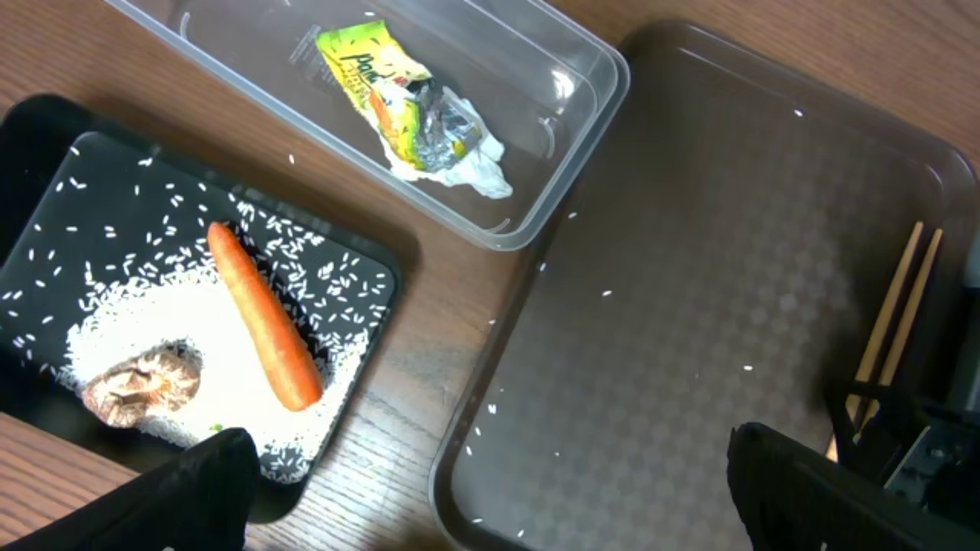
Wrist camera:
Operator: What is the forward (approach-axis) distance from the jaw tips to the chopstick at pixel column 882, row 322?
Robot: approximately 0.243 m
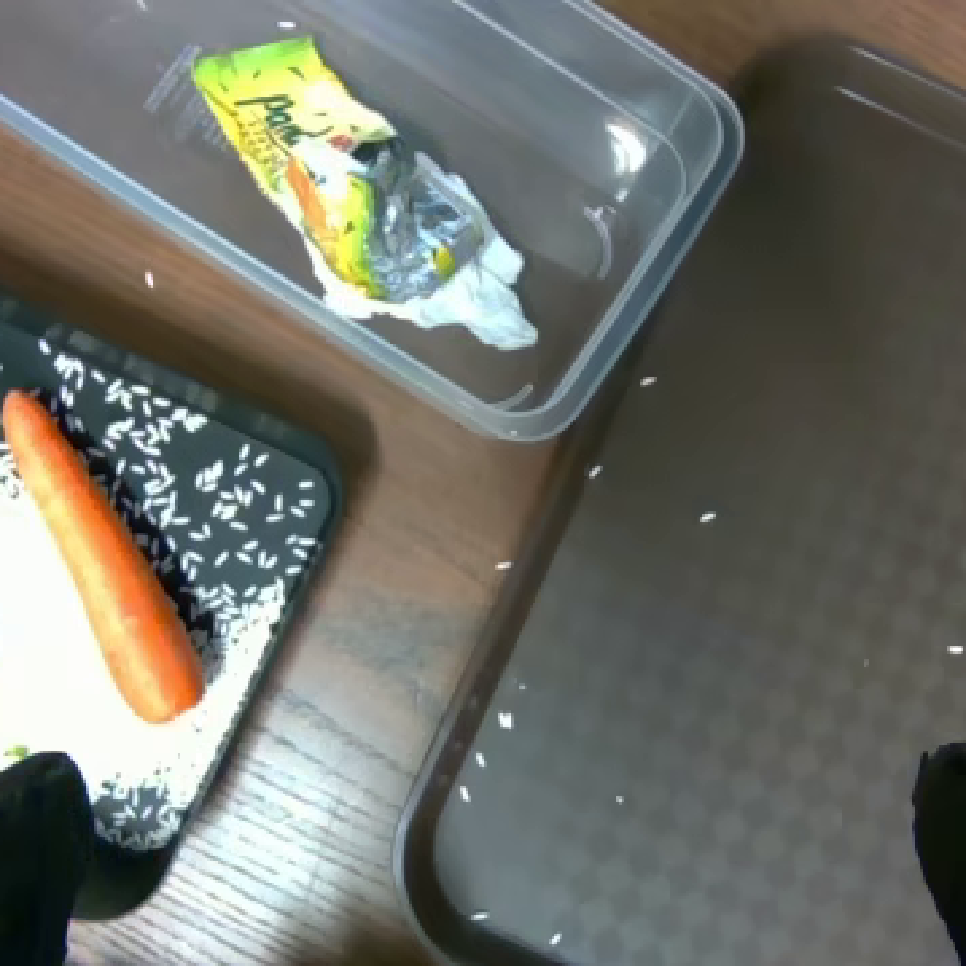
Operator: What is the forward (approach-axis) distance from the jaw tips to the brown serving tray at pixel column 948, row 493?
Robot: approximately 0.256 m
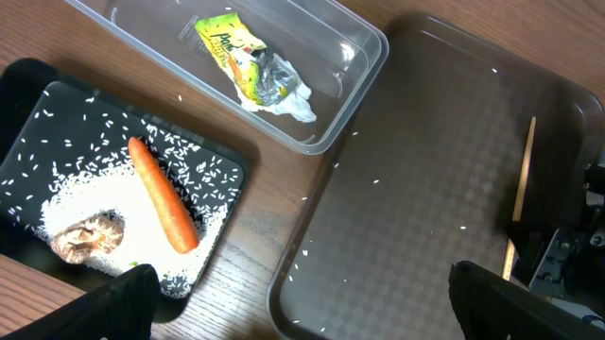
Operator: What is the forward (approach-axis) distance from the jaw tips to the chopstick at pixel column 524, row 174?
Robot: approximately 0.260 m
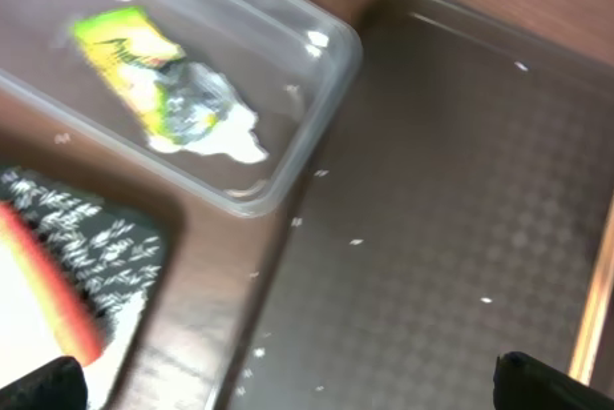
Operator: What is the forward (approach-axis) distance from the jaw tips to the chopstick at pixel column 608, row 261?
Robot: approximately 0.235 m
